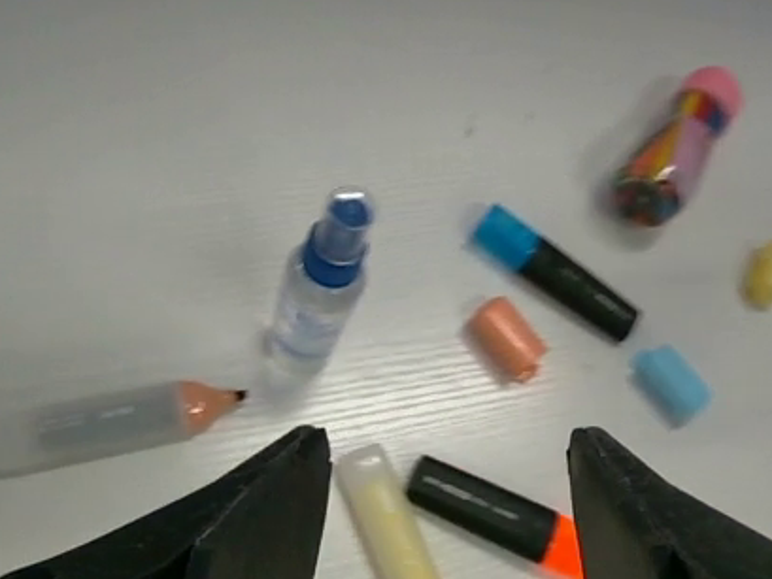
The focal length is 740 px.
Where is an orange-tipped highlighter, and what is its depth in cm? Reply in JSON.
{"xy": [499, 515], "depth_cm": 34.6}
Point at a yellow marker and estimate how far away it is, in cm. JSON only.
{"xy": [397, 547], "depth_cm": 33.1}
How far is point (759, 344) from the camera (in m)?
0.457
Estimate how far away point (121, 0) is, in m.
0.389
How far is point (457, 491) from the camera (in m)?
0.345
